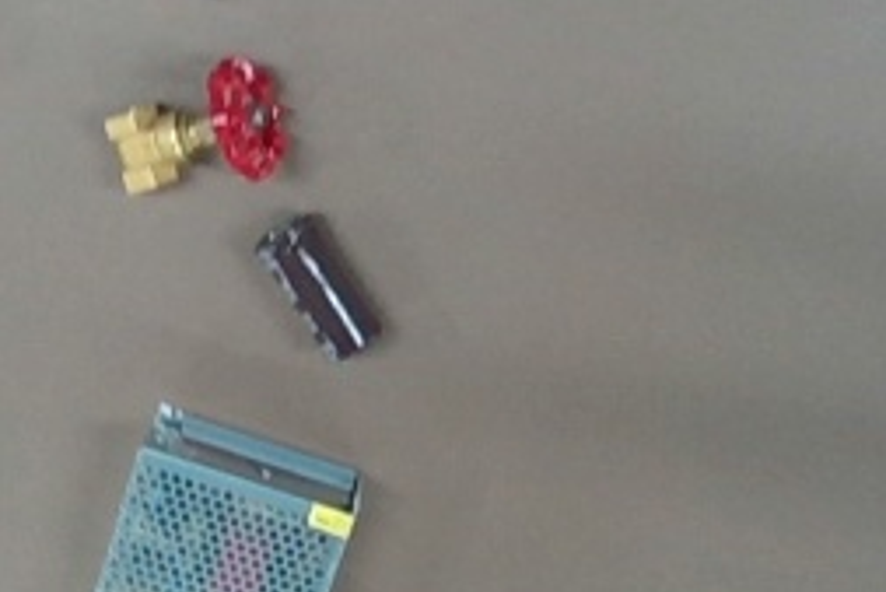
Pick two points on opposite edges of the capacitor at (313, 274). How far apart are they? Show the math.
True size ≈ 6.5 cm
Endpoints: (285, 225), (359, 355)
Size in pixels = √((359 − 285)² + (355 − 225)²) = 150 px
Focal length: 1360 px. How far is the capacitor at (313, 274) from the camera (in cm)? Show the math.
Distance = focal length × true size / size in pixels = 1360 × 6.5 / 150 = 58.9 cm
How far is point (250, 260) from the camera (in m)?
0.609
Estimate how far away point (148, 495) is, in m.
0.597
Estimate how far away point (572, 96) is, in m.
0.584
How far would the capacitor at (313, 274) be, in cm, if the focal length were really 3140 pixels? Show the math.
Distance = focal length × true size / size in pixels = 3140 × 6.5 / 150 = 136.1 cm
